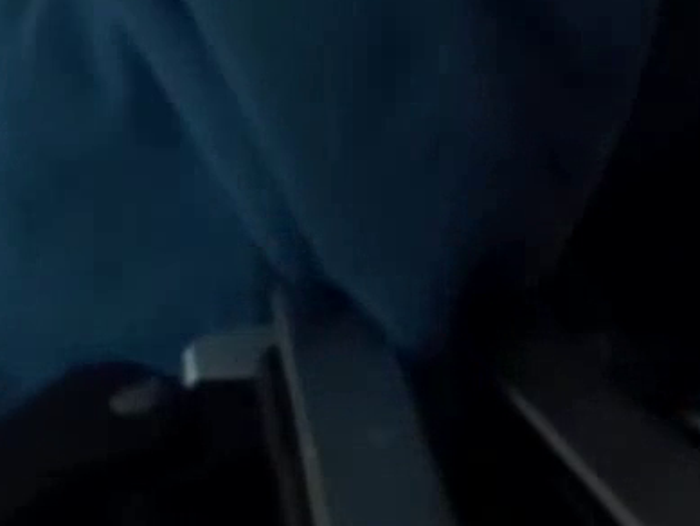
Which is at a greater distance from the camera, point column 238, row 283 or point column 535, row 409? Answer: Point column 238, row 283.
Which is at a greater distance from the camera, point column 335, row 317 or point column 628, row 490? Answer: Point column 335, row 317.
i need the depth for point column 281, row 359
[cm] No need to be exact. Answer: 13 cm.
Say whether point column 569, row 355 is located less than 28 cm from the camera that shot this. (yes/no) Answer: Yes.
